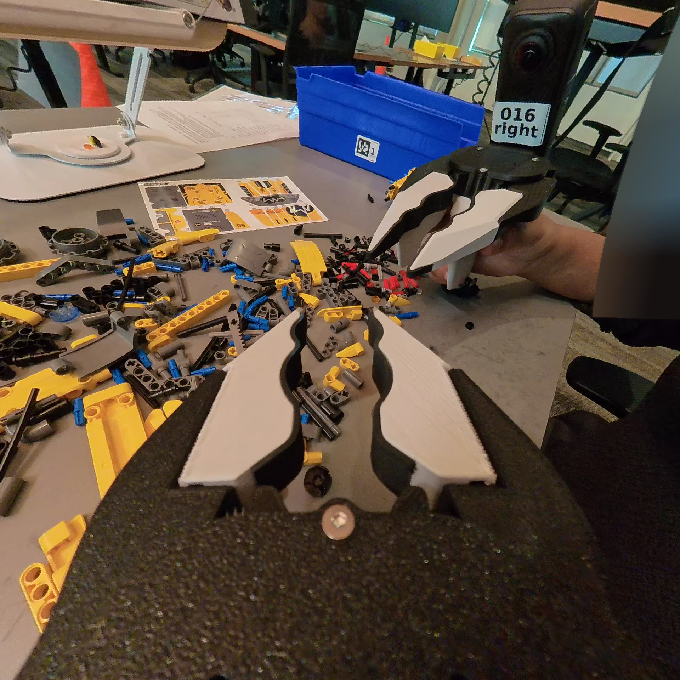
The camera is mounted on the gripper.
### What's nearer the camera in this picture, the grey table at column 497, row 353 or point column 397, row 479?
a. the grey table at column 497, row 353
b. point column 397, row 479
b. point column 397, row 479

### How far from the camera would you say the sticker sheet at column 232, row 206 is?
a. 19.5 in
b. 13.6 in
b. 13.6 in

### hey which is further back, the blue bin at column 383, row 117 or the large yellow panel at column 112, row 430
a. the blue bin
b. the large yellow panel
a. the blue bin

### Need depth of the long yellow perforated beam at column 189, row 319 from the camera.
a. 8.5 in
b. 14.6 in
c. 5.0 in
a. 8.5 in

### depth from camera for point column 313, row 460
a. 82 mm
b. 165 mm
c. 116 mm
b. 165 mm

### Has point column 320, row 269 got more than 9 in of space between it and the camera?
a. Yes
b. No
a. Yes

